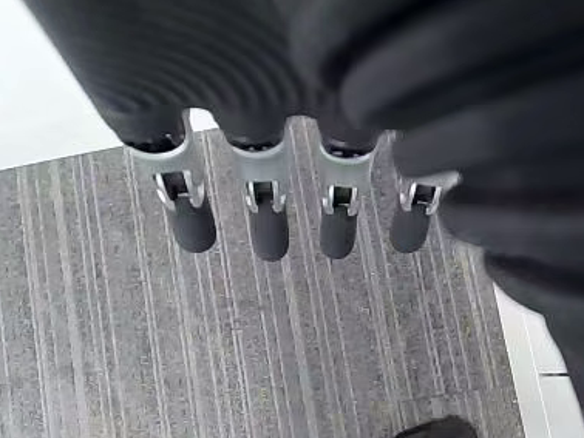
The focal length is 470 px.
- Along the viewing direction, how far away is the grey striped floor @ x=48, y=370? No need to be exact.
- 0.65 metres
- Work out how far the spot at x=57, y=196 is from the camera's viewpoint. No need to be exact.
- 0.71 metres
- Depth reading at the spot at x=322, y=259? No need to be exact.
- 0.62 metres
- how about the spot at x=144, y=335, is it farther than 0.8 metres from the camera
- no
